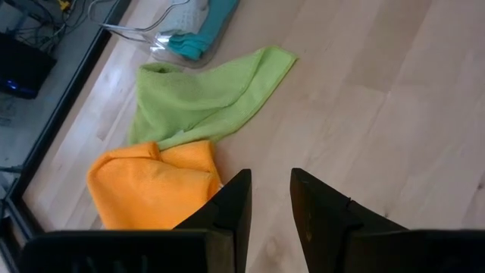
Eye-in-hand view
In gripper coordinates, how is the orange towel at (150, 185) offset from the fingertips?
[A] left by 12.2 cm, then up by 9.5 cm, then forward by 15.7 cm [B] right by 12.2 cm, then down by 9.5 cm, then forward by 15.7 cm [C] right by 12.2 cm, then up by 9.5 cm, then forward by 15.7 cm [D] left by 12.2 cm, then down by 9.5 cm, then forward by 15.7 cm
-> [D] left by 12.2 cm, then down by 9.5 cm, then forward by 15.7 cm
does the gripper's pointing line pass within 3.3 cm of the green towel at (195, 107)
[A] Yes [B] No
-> [B] No
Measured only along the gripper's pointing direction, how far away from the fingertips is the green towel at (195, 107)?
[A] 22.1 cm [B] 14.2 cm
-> [A] 22.1 cm
